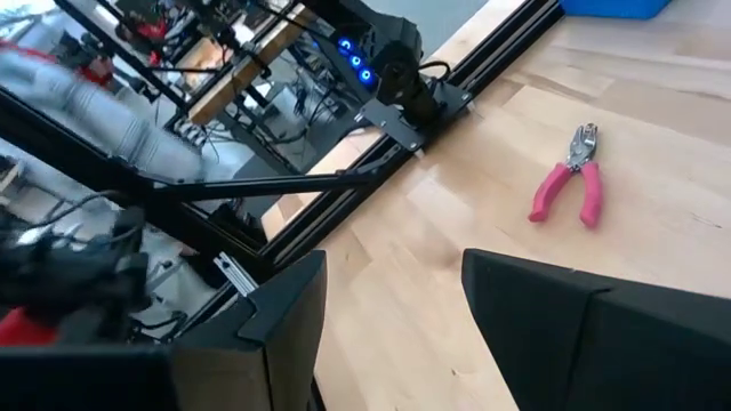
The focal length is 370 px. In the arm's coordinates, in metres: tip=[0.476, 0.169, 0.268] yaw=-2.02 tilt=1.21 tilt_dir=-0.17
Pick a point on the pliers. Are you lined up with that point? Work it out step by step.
Pliers: pixel (579, 164)
Where the gripper would land if it went straight down: below the picture
Gap right in the picture ~ 0.079 m
Gap up in the picture ~ 0.242 m
Picture right, in the arm's axes = (cos(yaw), sin(yaw)) = (cos(-2.02), sin(-2.02)) = (-0.434, -0.901)
Picture up, in the arm's axes = (-sin(yaw), cos(yaw)) = (0.901, -0.434)
Move = gap right * picture right + gap up * picture up = 0.079 * (-0.434, -0.901) + 0.242 * (0.901, -0.434) = (0.184, -0.176) m
New position = tip + move = (0.476, 0.169) + (0.184, -0.176) = (0.660, -0.007) m
Length of the move = sqrt(0.184**2 + (-0.176)**2) = 0.255 m
Lined up (within 0.02 m)? 0.255 >= 0.02, so no
